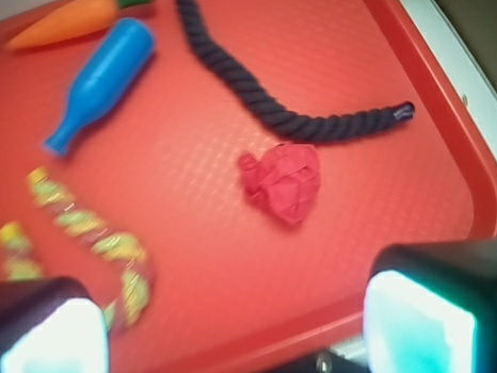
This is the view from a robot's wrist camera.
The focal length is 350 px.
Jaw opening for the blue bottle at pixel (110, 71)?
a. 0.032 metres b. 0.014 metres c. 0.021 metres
a
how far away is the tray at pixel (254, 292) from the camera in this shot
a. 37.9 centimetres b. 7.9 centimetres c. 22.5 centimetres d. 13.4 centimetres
c
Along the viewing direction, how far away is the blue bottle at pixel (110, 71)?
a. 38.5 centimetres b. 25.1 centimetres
b
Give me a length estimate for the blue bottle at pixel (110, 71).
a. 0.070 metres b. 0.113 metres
b
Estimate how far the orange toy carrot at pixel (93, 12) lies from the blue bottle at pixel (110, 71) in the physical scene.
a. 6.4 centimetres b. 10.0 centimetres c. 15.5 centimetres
a
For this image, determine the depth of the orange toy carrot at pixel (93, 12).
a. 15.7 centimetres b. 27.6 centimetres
b
